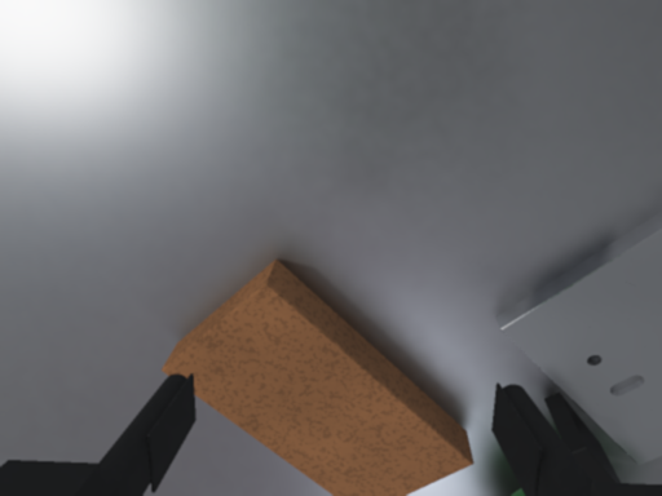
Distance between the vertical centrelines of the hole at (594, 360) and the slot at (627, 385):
3 cm
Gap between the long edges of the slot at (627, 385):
1 cm
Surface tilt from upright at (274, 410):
90 degrees
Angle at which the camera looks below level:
61 degrees
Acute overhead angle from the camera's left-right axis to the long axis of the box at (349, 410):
46 degrees
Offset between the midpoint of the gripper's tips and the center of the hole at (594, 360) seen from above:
15 cm
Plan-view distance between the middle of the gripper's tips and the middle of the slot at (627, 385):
18 cm
